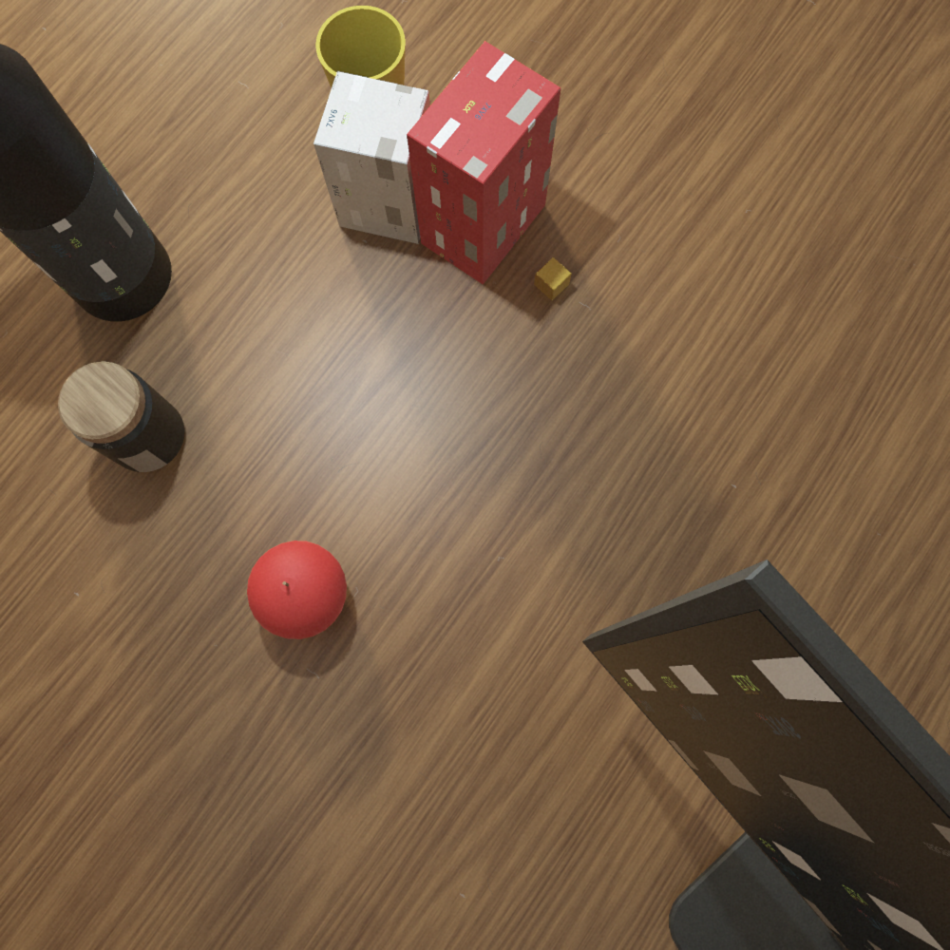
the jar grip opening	62 mm
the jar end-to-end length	104 mm
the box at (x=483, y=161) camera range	601 mm
